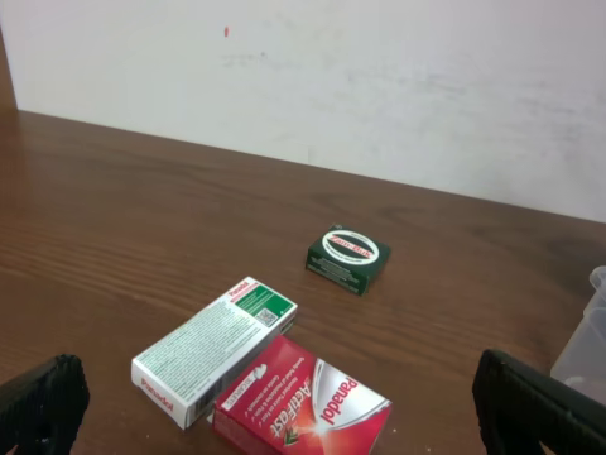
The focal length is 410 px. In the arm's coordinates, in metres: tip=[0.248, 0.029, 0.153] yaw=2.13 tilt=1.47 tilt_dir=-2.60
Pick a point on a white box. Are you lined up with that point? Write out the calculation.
White box: at (219, 348)
Where the gripper would land if lowered straight down: below the image
Gap right in the image ≈ -0.015 m
Gap up in the image ≈ 0.129 m
Image right, in the arm's axes = (cos(yaw), sin(yaw)) = (cos(2.13), sin(2.13)) = (-0.531, 0.848)
Image up, in the arm's axes = (-sin(yaw), cos(yaw)) = (-0.848, -0.531)
Move = gap right × image right + gap up × image up = -0.015 × (-0.531, 0.848) + 0.129 × (-0.848, -0.531) = (-0.101, -0.081) m
Target = tip + move = (0.248, 0.029) + (-0.101, -0.081) = (0.147, -0.052) m
Distance to move = √((-0.101)² + (-0.081)²) = 0.129 m
Lined up (within 0.02 m)? 0.129 ≥ 0.02, so no
